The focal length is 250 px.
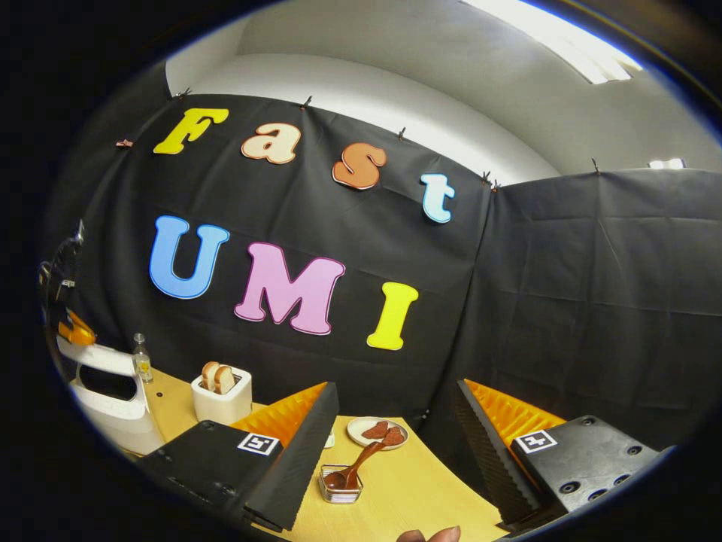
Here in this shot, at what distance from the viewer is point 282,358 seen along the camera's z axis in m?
0.812

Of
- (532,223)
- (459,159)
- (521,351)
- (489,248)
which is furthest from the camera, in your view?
(459,159)

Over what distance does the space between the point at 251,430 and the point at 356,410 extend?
3.183ft

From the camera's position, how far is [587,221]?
63.9 centimetres

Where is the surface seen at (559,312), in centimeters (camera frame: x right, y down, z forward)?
(71.7, 17.0, 65.3)

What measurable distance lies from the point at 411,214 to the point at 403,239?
136 mm

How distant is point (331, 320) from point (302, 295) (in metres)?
0.148

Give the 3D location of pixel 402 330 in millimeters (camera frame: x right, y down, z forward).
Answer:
(167, 279, 955)

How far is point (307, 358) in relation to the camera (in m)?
0.838

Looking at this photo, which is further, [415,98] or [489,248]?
[415,98]

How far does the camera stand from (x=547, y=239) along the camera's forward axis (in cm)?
79.8

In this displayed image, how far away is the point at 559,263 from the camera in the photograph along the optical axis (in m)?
0.718

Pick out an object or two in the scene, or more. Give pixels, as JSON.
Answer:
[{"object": "spoon", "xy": [362, 460]}, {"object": "holder", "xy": [341, 486]}]

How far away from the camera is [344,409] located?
2.769 feet

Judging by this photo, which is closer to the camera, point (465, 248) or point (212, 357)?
point (212, 357)

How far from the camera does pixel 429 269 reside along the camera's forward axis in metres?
1.027

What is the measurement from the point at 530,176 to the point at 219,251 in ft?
7.324

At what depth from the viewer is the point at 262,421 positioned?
0.289ft
